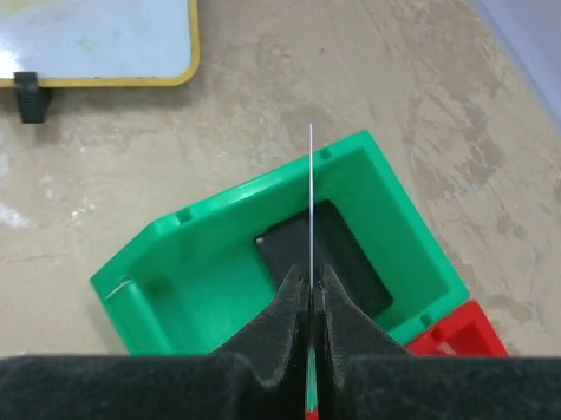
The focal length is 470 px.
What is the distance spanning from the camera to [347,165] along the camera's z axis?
29.1cm

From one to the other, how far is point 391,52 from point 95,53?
248mm

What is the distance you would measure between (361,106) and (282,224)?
5.25 inches

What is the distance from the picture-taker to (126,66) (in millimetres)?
320

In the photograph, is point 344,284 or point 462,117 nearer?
point 344,284

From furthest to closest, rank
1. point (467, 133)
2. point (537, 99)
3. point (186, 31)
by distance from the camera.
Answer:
point (537, 99) → point (467, 133) → point (186, 31)

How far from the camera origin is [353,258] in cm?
32.6

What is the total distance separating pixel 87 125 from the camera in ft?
1.09

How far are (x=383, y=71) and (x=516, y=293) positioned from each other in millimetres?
221

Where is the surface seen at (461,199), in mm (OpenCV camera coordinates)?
(152, -8, 380)

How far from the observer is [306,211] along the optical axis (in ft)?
1.09

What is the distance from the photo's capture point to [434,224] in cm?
36.6

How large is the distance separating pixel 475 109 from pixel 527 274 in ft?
0.51

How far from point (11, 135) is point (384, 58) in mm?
299

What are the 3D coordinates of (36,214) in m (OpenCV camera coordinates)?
(-0.155, 0.003, 0.304)

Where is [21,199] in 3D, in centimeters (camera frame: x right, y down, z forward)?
(-16.4, -0.6, 30.5)

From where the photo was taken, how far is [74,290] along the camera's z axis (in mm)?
293

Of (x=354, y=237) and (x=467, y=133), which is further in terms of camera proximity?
(x=467, y=133)

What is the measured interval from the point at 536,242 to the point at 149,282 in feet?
1.03

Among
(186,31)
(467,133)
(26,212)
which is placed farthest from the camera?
(467,133)

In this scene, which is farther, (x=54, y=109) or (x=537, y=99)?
(x=537, y=99)

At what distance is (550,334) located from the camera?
0.35 meters

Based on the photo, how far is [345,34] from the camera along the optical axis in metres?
0.41
